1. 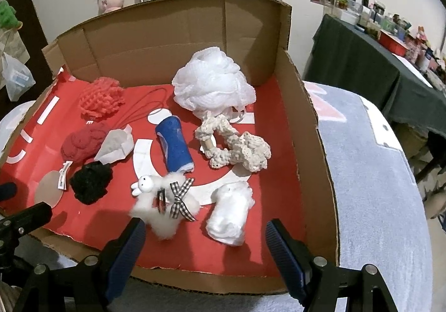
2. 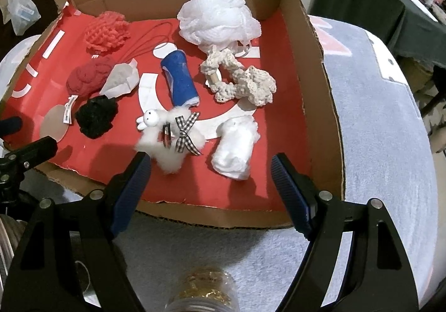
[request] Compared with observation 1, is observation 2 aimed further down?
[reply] Yes.
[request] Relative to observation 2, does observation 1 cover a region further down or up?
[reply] Up.
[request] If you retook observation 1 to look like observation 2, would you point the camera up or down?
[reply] Down.
